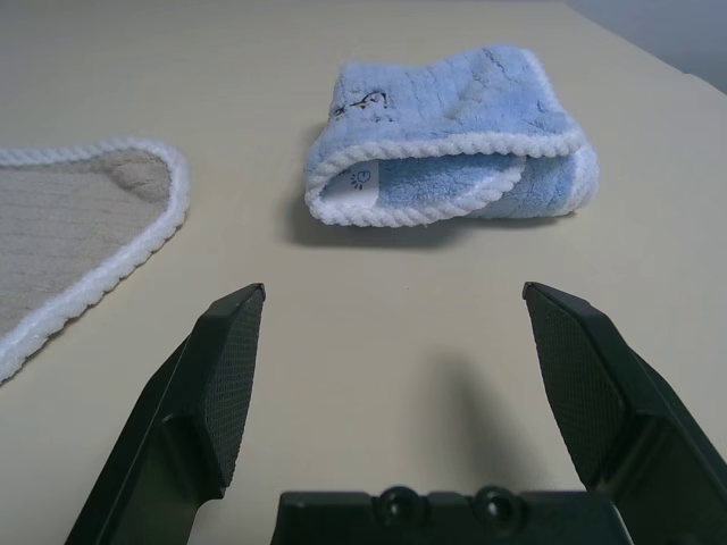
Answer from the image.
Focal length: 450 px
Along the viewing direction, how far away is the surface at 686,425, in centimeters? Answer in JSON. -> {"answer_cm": 7.2}
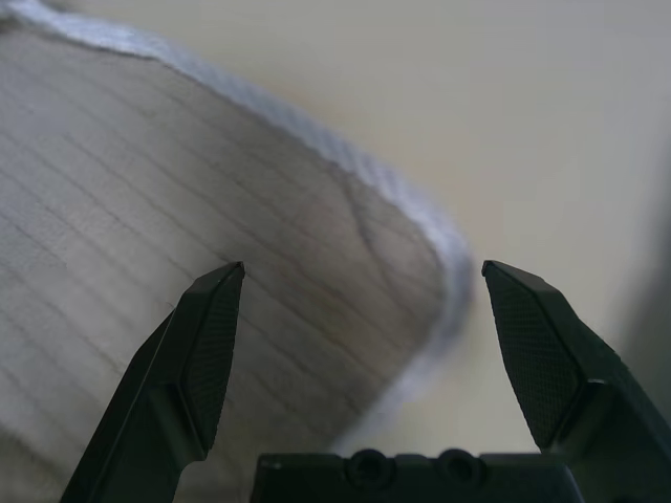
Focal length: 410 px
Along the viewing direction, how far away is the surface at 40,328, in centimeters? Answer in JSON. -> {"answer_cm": 15.8}
